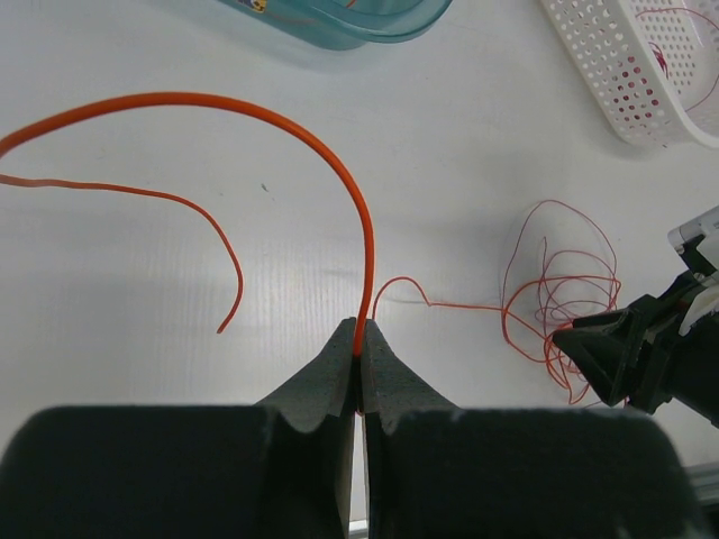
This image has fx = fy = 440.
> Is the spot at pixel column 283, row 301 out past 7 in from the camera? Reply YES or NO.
YES
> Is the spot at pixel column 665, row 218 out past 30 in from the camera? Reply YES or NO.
NO
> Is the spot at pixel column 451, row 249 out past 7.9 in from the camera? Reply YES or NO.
YES
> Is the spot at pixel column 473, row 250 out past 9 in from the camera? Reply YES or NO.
YES
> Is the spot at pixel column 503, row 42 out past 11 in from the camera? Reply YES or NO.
YES
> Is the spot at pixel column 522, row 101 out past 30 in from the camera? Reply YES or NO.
NO
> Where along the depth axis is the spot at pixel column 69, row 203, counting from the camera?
11.8 in
